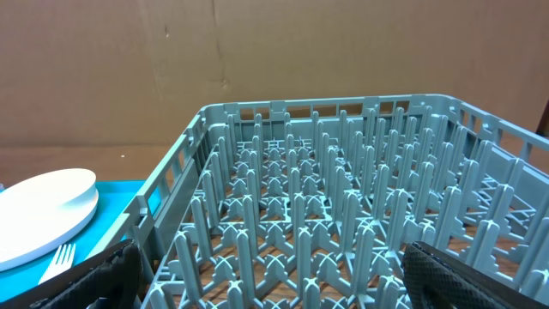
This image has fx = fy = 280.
> Right or left: which way to slide the gripper toward the fork?
From what I can see, left.
> wrist camera vertical offset from the gripper axis to the fork
About 17.9 centimeters down.
